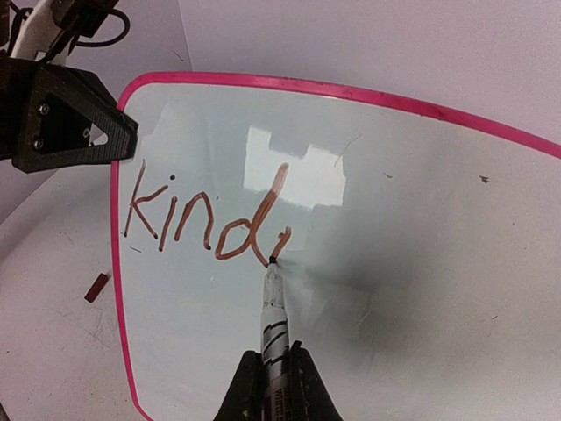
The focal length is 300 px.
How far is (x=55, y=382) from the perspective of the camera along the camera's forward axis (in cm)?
25.5

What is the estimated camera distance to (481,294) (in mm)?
116

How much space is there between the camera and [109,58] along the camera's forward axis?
546 mm

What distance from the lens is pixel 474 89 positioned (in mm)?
394

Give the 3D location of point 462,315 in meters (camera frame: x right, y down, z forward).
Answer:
(0.091, 0.050, 0.121)

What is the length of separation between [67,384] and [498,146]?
0.434m

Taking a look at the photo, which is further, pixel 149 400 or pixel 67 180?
pixel 67 180

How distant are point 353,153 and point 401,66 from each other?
0.445 meters

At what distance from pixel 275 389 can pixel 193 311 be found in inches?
4.19

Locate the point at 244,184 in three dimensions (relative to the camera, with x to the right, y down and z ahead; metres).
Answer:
(-0.013, -0.012, 0.137)

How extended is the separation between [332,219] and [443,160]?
0.054 m

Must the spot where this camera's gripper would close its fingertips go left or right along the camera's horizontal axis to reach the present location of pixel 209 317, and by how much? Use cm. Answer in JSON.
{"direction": "left", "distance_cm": 3.9}

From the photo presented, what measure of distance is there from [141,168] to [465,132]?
0.158m

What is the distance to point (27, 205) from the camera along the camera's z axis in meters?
0.460

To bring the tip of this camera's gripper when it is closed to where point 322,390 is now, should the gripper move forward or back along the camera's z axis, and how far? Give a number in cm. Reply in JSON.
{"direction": "back", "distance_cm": 2.8}

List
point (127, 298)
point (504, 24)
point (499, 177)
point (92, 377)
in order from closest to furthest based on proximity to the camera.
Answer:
1. point (499, 177)
2. point (127, 298)
3. point (92, 377)
4. point (504, 24)

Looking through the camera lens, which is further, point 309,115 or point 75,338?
point 75,338

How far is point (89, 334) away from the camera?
0.981 ft

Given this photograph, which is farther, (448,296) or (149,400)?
(149,400)

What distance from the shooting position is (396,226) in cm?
12.2

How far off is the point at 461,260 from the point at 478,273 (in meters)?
0.012

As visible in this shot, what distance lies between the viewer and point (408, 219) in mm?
120

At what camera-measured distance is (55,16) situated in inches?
4.93

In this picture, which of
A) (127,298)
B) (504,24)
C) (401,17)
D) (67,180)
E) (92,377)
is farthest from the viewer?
(67,180)

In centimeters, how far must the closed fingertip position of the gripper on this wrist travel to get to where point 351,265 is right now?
5.7

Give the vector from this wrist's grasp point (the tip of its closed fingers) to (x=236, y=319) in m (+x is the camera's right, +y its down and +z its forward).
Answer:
(-0.023, 0.008, 0.062)

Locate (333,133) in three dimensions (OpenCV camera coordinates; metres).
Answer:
(0.025, -0.032, 0.121)
